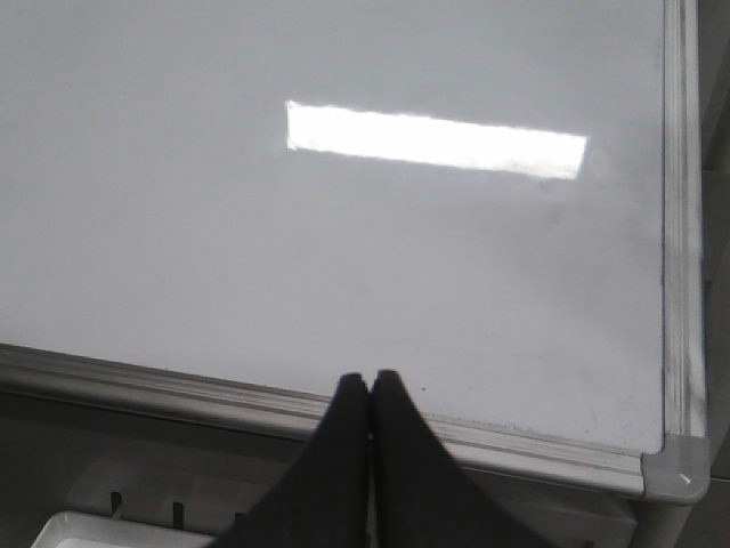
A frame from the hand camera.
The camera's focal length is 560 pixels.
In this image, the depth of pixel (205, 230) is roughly 11.6 inches.
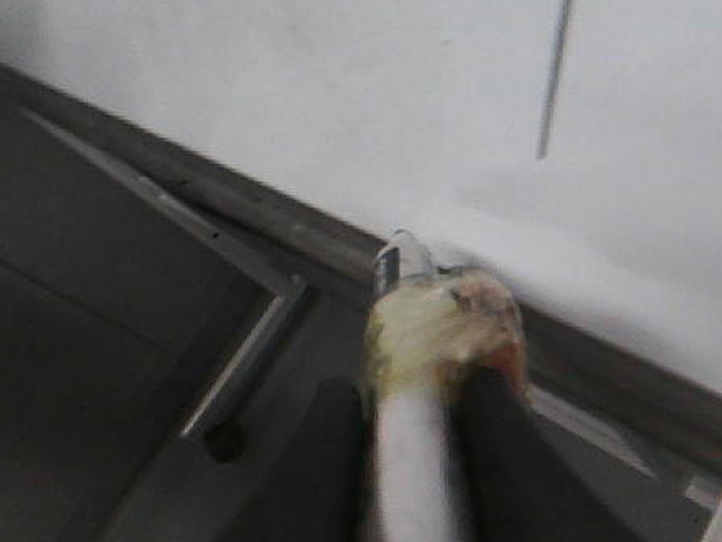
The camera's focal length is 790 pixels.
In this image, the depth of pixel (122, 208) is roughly 46.1 inches.
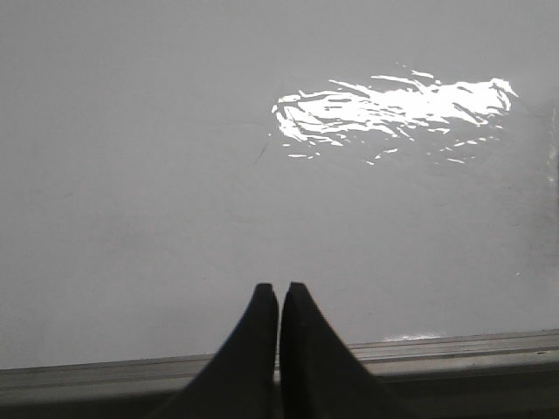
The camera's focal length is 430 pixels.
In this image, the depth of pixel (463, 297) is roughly 10.2 inches.
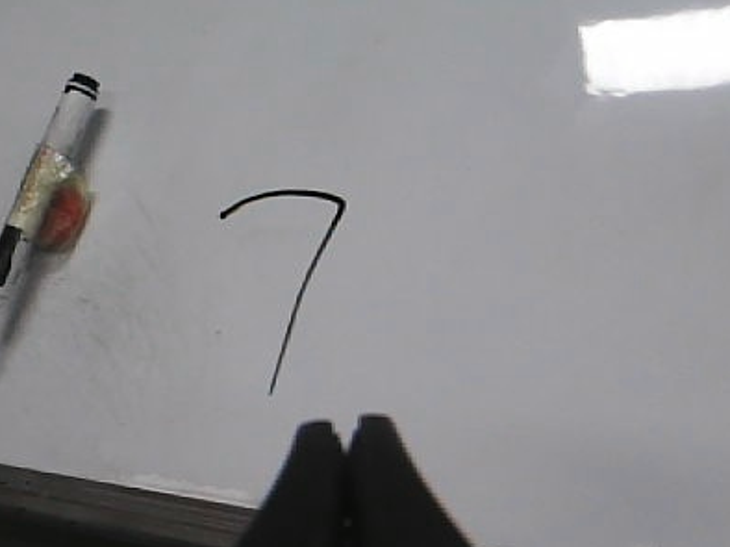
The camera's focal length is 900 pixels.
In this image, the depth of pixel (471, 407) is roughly 13.2 inches.
